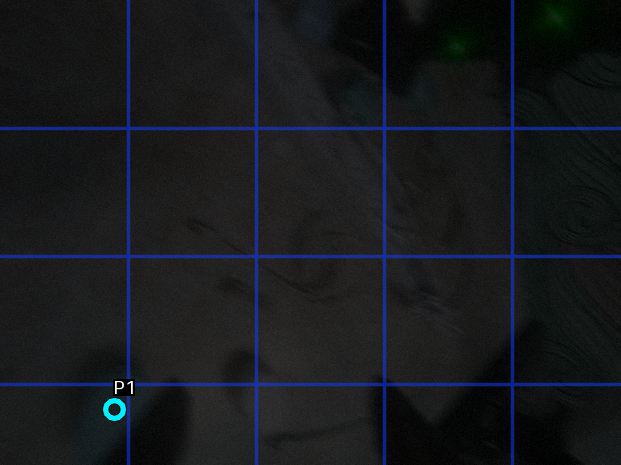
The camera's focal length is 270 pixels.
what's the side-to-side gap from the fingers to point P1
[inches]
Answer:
4.4 inches to the left
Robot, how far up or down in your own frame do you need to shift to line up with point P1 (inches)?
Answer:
3.8 inches down
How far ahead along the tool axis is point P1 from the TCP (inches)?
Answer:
2.1 inches
